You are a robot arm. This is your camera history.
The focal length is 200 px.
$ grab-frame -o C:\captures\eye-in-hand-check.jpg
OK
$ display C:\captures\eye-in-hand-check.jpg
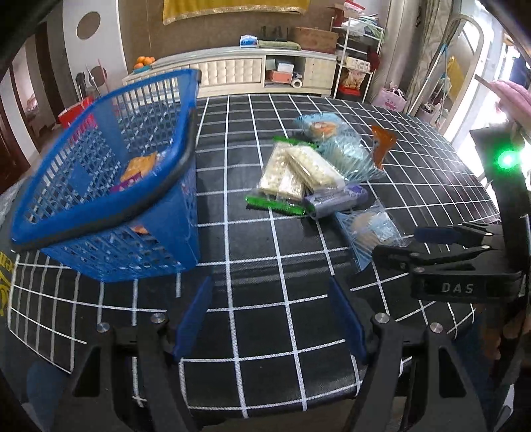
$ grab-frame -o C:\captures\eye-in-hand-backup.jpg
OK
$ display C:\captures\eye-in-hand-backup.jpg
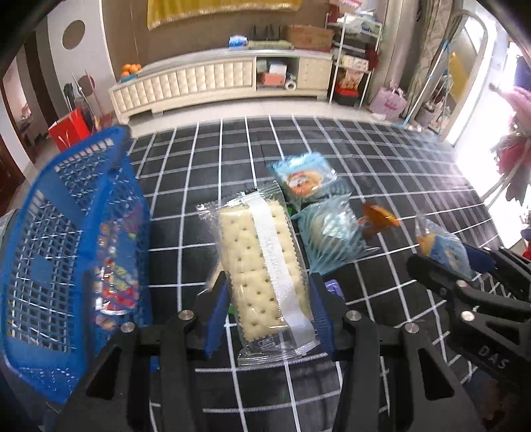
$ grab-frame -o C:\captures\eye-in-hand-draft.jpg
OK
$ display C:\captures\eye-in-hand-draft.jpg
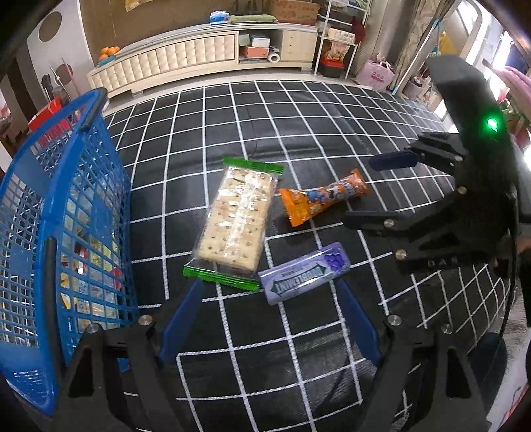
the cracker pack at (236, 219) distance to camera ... 19 centimeters
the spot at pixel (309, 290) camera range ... 16 centimeters
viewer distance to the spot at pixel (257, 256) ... 18 centimeters
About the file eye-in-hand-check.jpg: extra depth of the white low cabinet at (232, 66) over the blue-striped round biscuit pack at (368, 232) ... 96 centimeters
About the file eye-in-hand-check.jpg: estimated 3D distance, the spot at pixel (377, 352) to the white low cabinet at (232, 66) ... 166 centimeters
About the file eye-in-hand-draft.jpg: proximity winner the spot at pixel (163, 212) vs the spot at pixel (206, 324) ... The spot at pixel (206, 324)
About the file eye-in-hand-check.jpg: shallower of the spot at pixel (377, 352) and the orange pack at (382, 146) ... The spot at pixel (377, 352)
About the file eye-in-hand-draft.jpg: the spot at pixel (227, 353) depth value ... 15 centimeters
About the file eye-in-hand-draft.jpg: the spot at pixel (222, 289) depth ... 17 centimeters
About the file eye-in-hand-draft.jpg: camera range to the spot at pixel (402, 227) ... 12 centimeters
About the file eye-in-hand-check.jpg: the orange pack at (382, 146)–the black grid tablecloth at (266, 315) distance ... 24 centimeters
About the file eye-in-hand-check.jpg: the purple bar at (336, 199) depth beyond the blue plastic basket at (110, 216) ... 14 centimeters
